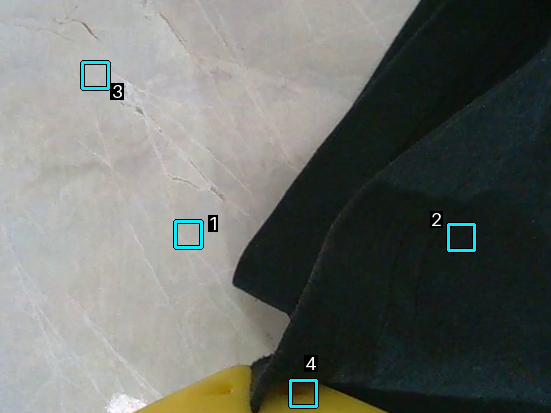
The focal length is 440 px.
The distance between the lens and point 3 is 12.3 cm.
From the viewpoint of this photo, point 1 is 12.2 cm away.
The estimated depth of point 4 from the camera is 7.6 cm.
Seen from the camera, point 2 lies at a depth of 12.0 cm.
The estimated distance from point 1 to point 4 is 6.1 cm.
